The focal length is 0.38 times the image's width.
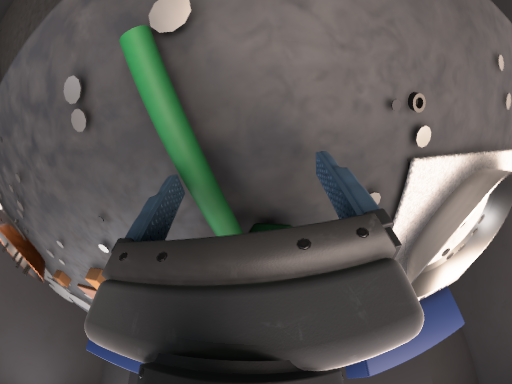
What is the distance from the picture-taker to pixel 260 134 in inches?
6.28

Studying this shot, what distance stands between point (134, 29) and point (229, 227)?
0.606ft

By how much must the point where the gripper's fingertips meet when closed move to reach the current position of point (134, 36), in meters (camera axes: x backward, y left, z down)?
(0.066, 0.077, -0.094)

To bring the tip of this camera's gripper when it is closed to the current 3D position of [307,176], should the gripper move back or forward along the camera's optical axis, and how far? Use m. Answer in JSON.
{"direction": "forward", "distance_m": 0.032}

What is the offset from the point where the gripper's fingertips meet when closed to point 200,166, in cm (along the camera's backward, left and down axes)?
(0.6, 3.5, -0.5)

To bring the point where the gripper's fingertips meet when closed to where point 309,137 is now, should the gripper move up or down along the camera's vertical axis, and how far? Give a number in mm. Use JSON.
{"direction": "up", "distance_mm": 33}

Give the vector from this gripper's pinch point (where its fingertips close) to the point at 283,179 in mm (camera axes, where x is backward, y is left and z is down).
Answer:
(-33, -34, 3)

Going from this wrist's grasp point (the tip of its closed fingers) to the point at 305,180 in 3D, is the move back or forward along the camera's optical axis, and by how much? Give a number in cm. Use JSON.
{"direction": "forward", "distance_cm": 3.4}

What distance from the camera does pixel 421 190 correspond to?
18.1 cm

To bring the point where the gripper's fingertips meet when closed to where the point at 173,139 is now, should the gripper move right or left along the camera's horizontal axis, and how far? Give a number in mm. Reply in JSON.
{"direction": "left", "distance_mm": 52}

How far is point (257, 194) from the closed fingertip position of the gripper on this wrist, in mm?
47

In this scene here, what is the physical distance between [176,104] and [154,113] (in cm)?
1.7

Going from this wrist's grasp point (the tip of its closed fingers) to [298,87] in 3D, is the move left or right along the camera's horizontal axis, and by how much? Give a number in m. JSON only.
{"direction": "right", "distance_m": 0.042}

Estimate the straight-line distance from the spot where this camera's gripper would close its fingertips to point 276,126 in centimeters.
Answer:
4.7

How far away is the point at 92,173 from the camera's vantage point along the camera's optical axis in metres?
0.174

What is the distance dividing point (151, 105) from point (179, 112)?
0.86 inches

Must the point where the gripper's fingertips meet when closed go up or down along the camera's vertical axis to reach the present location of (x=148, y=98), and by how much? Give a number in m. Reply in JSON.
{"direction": "up", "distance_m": 0.051}

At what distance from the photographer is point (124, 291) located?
50 mm

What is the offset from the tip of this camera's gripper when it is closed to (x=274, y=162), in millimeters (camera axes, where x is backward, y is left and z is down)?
(-23, -25, -12)

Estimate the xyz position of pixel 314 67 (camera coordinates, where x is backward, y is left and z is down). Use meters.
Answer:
(-0.126, -0.046, -0.098)
